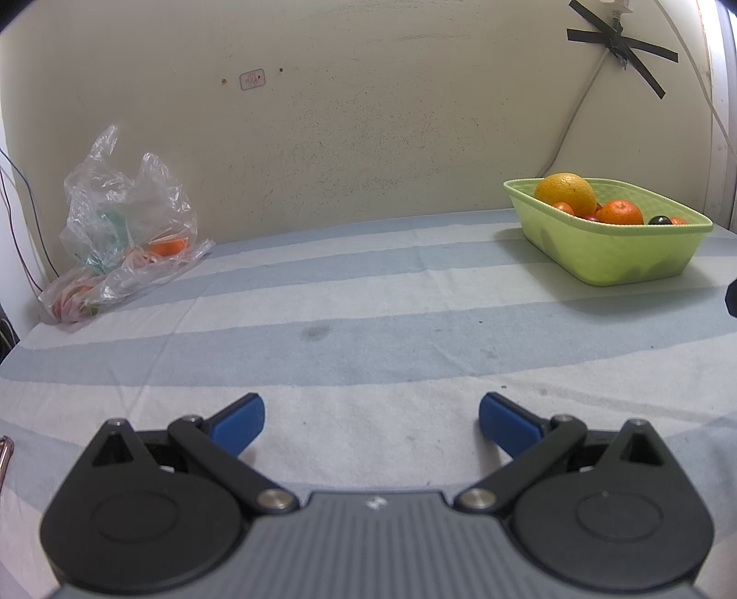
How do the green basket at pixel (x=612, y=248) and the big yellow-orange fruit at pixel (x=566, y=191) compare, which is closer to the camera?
It looks like the green basket is nearer.

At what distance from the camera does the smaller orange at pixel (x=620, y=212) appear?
Somewhere near 22 cm.

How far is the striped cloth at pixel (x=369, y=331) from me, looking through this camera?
Looks like 22 cm.

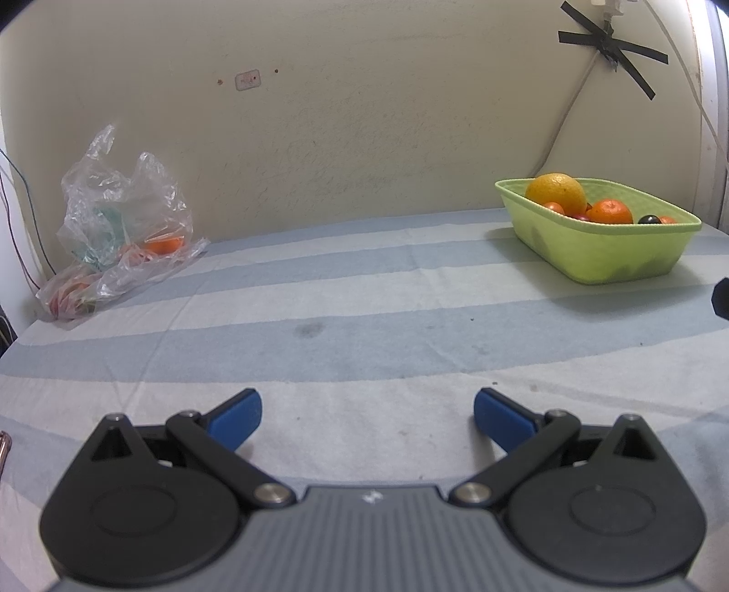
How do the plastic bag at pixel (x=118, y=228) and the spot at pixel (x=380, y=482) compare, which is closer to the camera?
It looks like the spot at pixel (x=380, y=482) is nearer.

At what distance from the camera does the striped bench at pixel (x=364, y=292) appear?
Somewhere near 26 cm.

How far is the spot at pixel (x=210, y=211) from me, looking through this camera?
Looks like 43 cm.

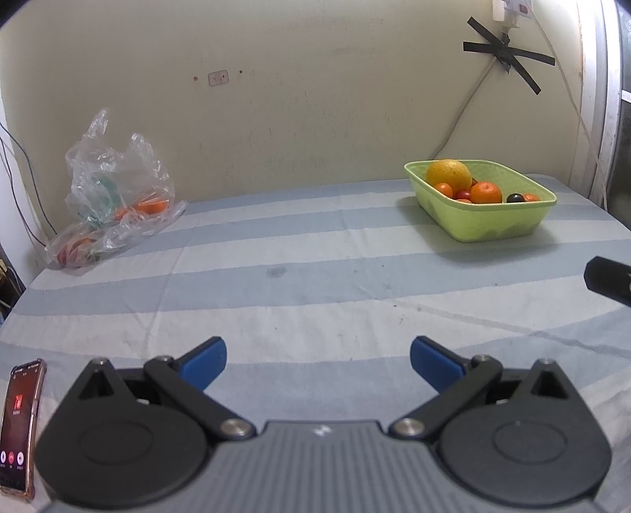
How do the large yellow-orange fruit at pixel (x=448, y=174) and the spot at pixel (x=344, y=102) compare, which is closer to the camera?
It looks like the large yellow-orange fruit at pixel (x=448, y=174) is nearer.

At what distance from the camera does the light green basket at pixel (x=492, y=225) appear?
Somewhere near 28 cm.

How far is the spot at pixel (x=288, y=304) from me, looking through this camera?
Looks like 26 cm.

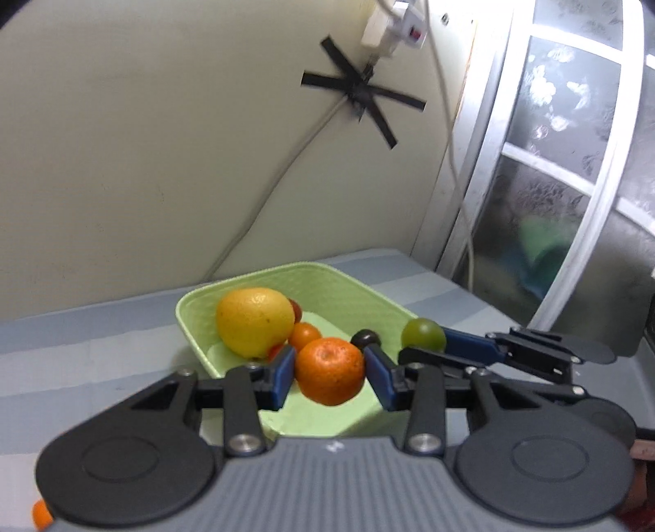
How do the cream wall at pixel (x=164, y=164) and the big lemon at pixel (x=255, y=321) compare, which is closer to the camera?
It looks like the big lemon is nearer.

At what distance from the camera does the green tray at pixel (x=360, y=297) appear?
Somewhere near 30 cm.

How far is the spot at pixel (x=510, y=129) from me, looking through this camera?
Looks like 46 cm.

